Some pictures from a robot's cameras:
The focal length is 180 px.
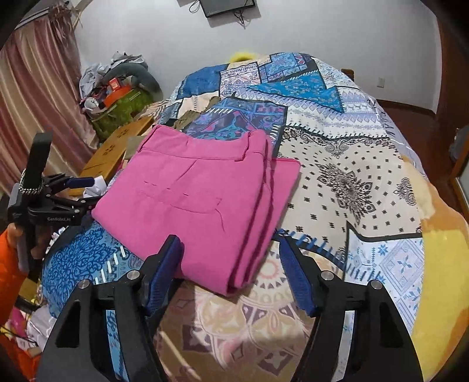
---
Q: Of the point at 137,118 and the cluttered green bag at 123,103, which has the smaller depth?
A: point at 137,118
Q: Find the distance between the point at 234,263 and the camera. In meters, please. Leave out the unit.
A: 0.110
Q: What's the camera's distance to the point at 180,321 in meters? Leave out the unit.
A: 0.092
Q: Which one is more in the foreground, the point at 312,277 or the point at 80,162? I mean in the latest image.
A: point at 312,277
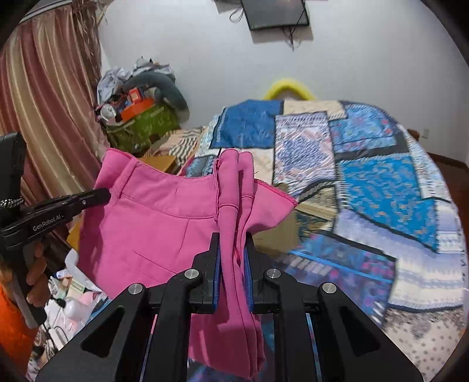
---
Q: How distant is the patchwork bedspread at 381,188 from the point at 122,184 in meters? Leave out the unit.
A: 0.409
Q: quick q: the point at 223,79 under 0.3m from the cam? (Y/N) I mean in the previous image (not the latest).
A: N.
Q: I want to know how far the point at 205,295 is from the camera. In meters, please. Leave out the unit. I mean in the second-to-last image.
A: 0.106
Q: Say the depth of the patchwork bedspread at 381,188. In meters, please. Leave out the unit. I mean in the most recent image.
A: 0.242
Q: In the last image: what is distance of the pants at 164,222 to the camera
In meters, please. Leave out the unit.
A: 0.174
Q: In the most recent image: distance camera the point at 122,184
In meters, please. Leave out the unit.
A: 0.194
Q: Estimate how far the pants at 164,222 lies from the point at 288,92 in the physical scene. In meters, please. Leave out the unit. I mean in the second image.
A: 1.342
